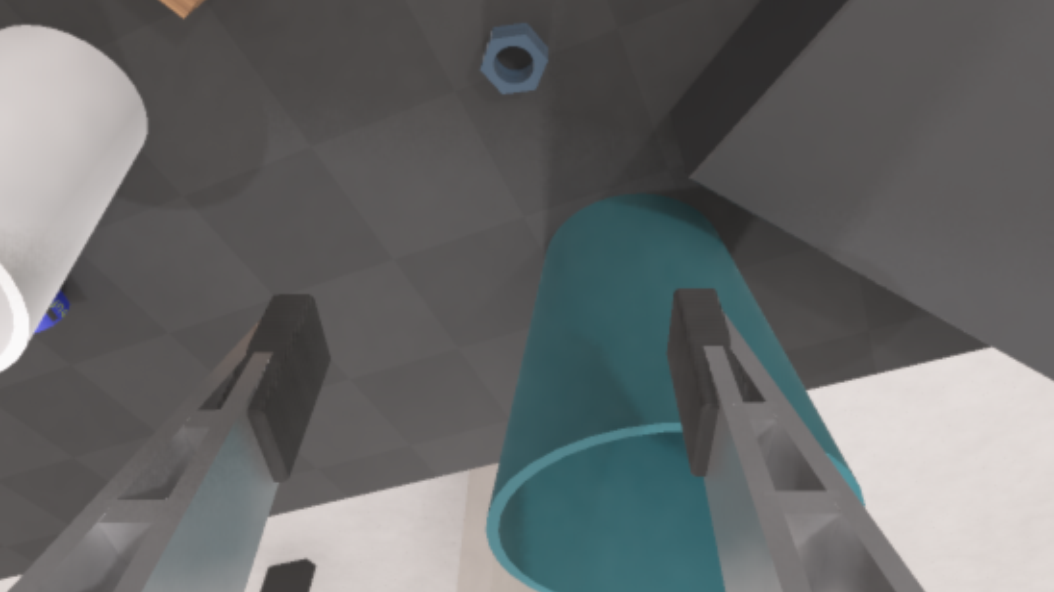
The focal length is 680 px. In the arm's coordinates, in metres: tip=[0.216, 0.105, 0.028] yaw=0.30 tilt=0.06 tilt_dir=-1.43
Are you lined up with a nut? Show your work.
Nut: pixel (510, 75)
Spot straight below the gripper: (517, 81)
Error right in the image ~ -0.001 m
Error up in the image ~ 0.003 m
Image right, in the arm's axes = (cos(yaw), sin(yaw)) = (cos(0.30), sin(0.30)) = (0.955, 0.296)
Image up, in the arm's axes = (-sin(yaw), cos(yaw)) = (-0.296, 0.955)
Move = error right * image right + error up * image up = -0.001 * (0.955, 0.296) + 0.003 * (-0.296, 0.955) = (-0.002, 0.003) m
Target = tip + move = (0.216, 0.105) + (-0.002, 0.003) = (0.214, 0.108) m
Distance to move = sqrt((-0.002)**2 + 0.003**2) = 0.004 m
Lined up (within 0.02 m)? 0.004 < 0.02, so yes
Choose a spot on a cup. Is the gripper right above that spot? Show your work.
Cup: pixel (612, 387)
Spot straight below the gripper: (517, 81)
Error right in the image ~ 0.023 m
Error up in the image ~ -0.030 m
Image right, in the arm's axes = (cos(yaw), sin(yaw)) = (cos(0.30), sin(0.30)) = (0.955, 0.296)
Image up, in the arm's axes = (-sin(yaw), cos(yaw)) = (-0.296, 0.955)
Move = error right * image right + error up * image up = 0.023 * (0.955, 0.296) + (-0.030) * (-0.296, 0.955) = (0.031, -0.022) m
Target = tip + move = (0.216, 0.105) + (0.031, -0.022) = (0.247, 0.083) m
Distance to move = sqrt(0.031**2 + (-0.022)**2) = 0.038 m
Lined up (within 0.02 m)? 0.038 >= 0.02, so no
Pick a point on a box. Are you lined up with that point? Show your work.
Box: pixel (1008, 74)
Spot straight below the gripper: (517, 81)
Error right in the image ~ 0.114 m
Error up in the image ~ 0.019 m
Image right, in the arm's axes = (cos(yaw), sin(yaw)) = (cos(0.30), sin(0.30)) = (0.955, 0.296)
Image up, in the arm's axes = (-sin(yaw), cos(yaw)) = (-0.296, 0.955)
Move = error right * image right + error up * image up = 0.114 * (0.955, 0.296) + 0.019 * (-0.296, 0.955) = (0.103, 0.052) m
Target = tip + move = (0.216, 0.105) + (0.103, 0.052) = (0.319, 0.157) m
Distance to move = sqrt(0.103**2 + 0.052**2) = 0.115 m
Lined up (within 0.02 m)? 0.115 >= 0.02, so no
